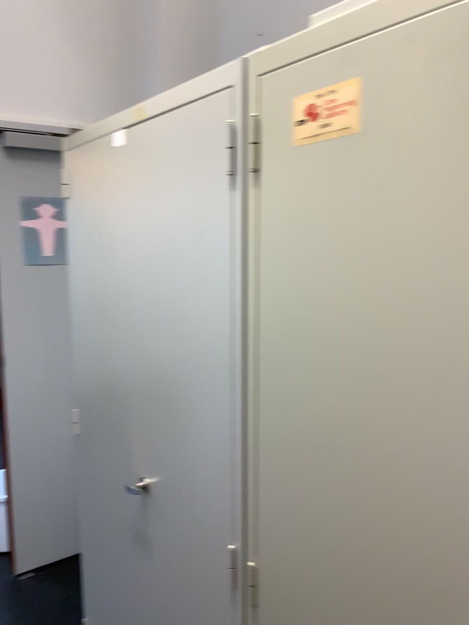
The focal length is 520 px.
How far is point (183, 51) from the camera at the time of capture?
2.26 metres

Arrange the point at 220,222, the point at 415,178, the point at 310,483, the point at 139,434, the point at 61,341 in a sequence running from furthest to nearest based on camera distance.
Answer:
the point at 61,341, the point at 139,434, the point at 220,222, the point at 310,483, the point at 415,178

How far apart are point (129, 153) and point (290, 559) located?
994mm

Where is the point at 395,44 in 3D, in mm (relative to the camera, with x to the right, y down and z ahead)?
(196, -317, 632)

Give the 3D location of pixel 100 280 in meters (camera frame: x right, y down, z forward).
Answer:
(-0.38, -0.07, 1.49)

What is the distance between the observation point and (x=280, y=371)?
0.87 m

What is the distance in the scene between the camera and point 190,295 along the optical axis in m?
1.06

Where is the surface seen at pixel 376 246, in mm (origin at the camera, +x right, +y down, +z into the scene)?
(185, -77, 679)

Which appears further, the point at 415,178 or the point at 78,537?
the point at 78,537

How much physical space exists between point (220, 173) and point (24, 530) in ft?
7.10

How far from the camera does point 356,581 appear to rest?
0.75 metres

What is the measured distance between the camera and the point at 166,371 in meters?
1.18

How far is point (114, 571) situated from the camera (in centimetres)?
171

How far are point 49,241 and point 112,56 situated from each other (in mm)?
900

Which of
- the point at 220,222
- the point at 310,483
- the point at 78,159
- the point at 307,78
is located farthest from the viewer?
the point at 78,159

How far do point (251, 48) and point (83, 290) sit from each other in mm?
1090

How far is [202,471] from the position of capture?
1.08 m

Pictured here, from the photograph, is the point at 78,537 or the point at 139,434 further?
the point at 78,537

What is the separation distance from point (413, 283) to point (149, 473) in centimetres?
89

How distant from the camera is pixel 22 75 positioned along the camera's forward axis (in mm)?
2215

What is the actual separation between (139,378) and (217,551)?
442 mm

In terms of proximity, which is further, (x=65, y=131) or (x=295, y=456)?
(x=65, y=131)

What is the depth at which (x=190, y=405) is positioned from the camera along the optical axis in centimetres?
109
